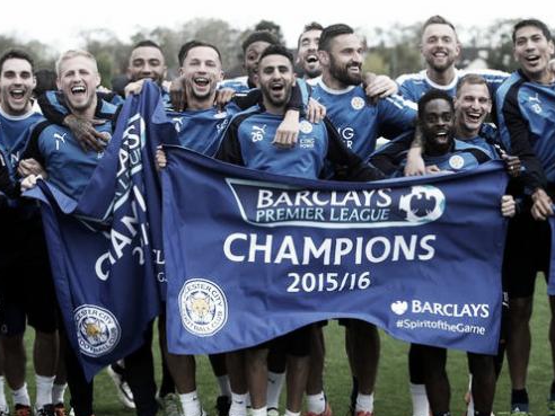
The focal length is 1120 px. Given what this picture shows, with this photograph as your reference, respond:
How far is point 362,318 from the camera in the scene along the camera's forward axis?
22.3 ft

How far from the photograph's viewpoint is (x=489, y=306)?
6852 mm

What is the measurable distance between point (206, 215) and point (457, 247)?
1.56m

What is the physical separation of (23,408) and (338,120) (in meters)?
2.99

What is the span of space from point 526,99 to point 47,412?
3.86 metres

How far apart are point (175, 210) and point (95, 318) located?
864 mm

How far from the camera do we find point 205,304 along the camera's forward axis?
673 centimetres

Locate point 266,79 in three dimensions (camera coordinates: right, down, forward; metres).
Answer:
(-0.07, -0.80, 6.92)

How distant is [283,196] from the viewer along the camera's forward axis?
6.82 metres

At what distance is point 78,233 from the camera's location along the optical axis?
7117 millimetres

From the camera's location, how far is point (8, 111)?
7.75 meters

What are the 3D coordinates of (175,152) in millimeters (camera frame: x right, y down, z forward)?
(-631, -342, 6914)

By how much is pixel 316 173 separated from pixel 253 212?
18.9 inches

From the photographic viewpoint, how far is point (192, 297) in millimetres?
6731

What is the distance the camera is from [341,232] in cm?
687

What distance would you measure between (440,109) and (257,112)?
1.13 metres

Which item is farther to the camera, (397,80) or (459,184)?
(397,80)

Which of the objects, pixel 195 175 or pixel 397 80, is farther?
pixel 397 80

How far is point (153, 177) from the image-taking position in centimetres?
700

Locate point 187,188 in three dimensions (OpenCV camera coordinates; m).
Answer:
(-0.55, -0.12, 6.89)

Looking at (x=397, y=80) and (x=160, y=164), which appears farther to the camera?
(x=397, y=80)
